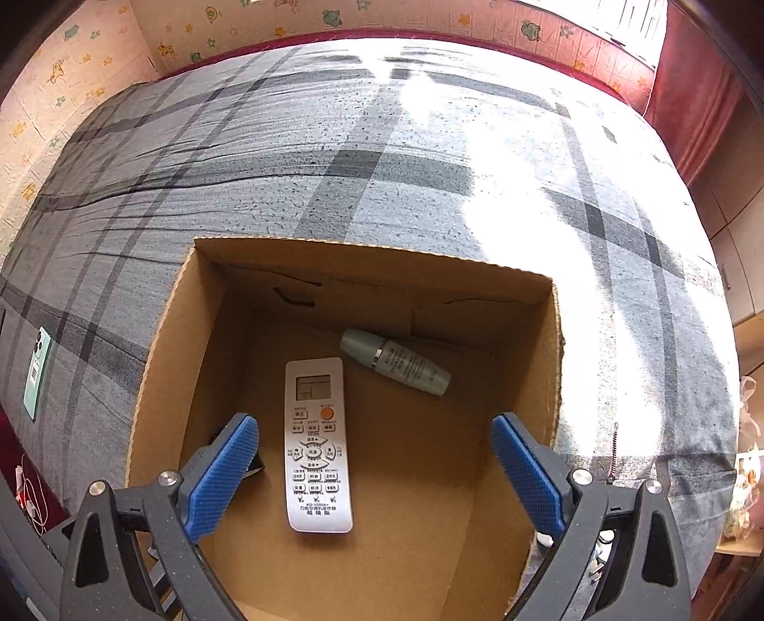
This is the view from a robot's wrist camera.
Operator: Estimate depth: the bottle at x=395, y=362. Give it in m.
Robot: 0.210 meters
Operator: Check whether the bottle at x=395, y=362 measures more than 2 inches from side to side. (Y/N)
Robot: N
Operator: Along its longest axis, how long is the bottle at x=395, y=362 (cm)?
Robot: 8.7 centimeters
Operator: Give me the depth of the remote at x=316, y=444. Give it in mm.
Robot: 197 millimeters
